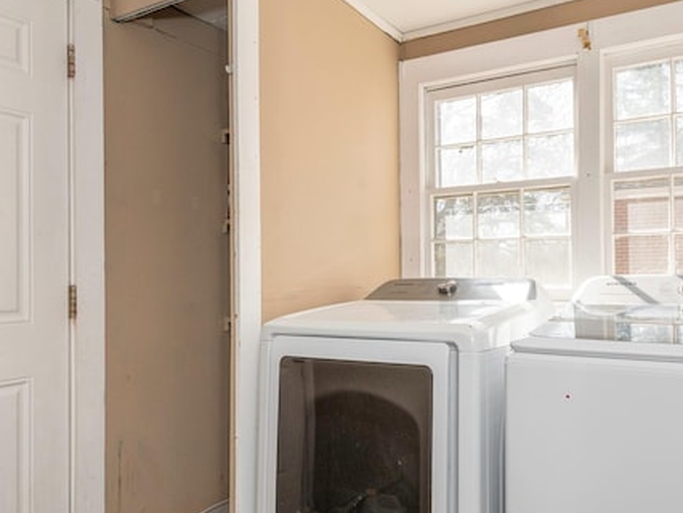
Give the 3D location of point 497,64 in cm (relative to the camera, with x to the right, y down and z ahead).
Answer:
(74, -89, 253)

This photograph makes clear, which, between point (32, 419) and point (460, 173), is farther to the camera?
point (460, 173)

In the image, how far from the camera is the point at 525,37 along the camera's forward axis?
96.9 inches

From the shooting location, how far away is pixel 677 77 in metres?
2.18

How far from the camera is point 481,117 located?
8.78 feet

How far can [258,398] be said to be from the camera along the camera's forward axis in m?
1.85

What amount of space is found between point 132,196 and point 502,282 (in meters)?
1.51

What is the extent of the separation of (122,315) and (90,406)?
360 millimetres

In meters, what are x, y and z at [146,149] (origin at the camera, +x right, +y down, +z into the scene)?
(-0.79, -0.43, 2.35)

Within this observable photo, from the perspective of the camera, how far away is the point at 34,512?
6.40ft

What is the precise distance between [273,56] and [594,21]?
1377 millimetres

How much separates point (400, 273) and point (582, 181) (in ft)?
3.23

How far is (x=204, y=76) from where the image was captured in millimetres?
2623

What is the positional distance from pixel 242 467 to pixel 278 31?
1.55m

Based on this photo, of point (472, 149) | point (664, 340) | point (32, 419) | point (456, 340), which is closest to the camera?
point (664, 340)

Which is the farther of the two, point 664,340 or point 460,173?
point 460,173

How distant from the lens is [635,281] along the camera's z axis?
1.89 metres

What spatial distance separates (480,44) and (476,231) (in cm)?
89

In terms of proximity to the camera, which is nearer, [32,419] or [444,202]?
[32,419]

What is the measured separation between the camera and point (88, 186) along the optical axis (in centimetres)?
215

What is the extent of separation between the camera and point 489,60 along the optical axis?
2.56 m

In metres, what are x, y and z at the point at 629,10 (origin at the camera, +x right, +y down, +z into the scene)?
(1.20, -1.02, 2.21)

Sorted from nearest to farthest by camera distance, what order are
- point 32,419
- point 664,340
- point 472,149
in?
1. point 664,340
2. point 32,419
3. point 472,149
